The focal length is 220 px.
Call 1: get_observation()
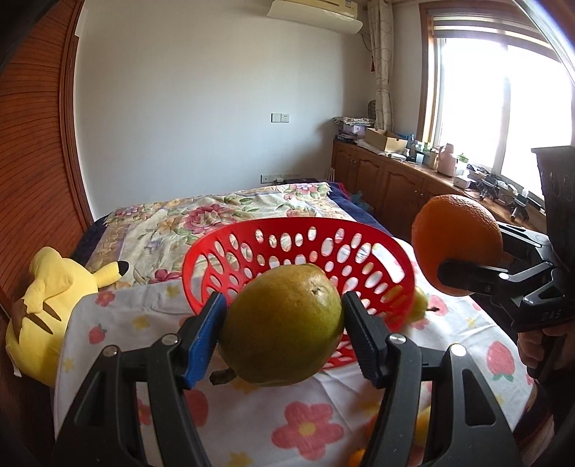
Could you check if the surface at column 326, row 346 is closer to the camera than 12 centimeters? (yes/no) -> Yes
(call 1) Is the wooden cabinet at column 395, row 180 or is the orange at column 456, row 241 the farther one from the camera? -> The wooden cabinet
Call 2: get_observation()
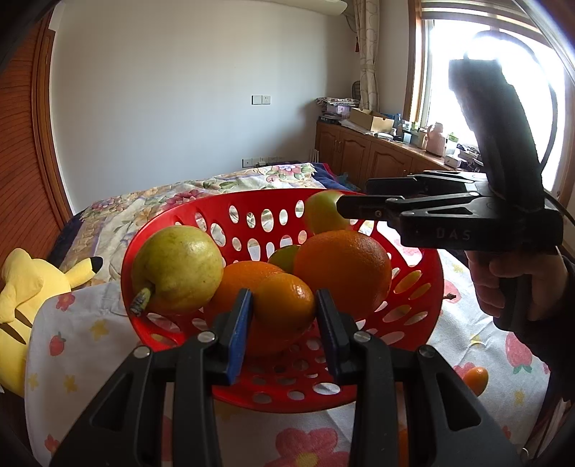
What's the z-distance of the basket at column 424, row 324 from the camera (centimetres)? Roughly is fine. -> 11 centimeters
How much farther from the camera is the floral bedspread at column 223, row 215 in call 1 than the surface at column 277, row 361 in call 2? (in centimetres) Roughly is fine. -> 90 centimeters
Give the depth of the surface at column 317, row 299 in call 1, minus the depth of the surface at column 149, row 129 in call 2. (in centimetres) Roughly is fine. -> -129 centimeters
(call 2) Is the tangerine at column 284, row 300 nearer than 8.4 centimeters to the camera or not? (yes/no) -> No
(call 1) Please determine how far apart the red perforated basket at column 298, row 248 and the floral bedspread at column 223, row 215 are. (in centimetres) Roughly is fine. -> 81 centimeters
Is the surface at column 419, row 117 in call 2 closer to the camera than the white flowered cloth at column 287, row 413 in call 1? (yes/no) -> No
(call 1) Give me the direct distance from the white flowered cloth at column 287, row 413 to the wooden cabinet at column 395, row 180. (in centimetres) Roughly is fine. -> 164 centimeters
